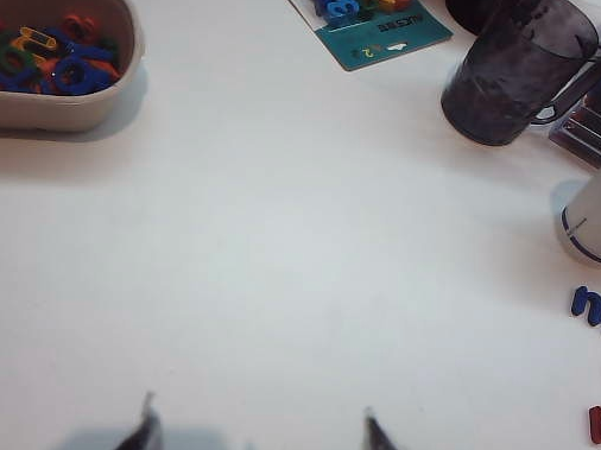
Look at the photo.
Q: Relative to my gripper, is the dark mug at [517, 67] on the left or the right?
A: right
Q: gripper pushed 70 centimetres where it points... still short of the dark mug at [517, 67]? Write 1 for yes and 0 for no.
A: 0
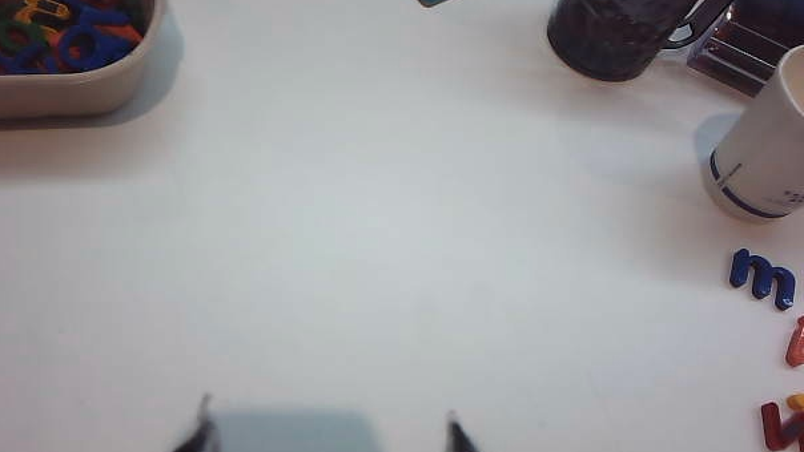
Q: Relative to my gripper, is the cup at [756, 148] on the left or the right?
A: right
Q: gripper pushed 12 centimetres where it points... still short of the cup at [756, 148]? Write 1 for yes and 0 for no.
A: 1
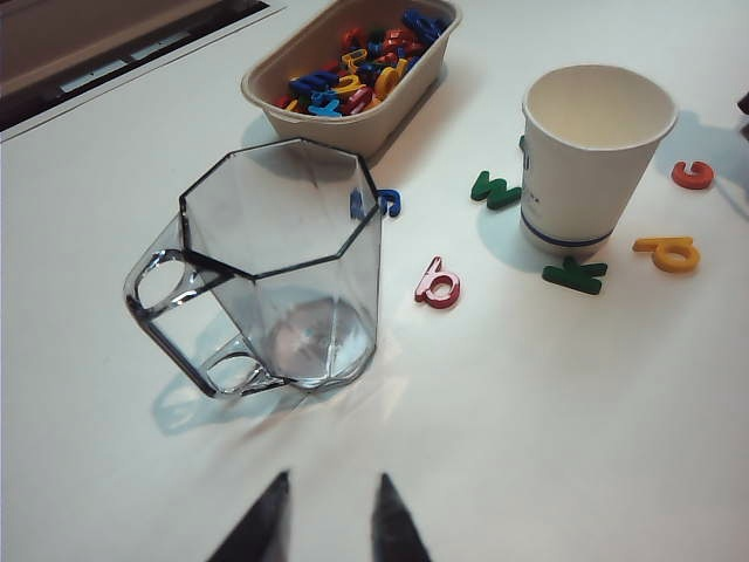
Q: Relative to my gripper, is the paper cup at [590, 153] on the left or the right?
A: right
Q: gripper pushed 70 centimetres where it points... still short of the beige bowl at [385, 123]? Write 1 for yes and 0 for no.
A: 0
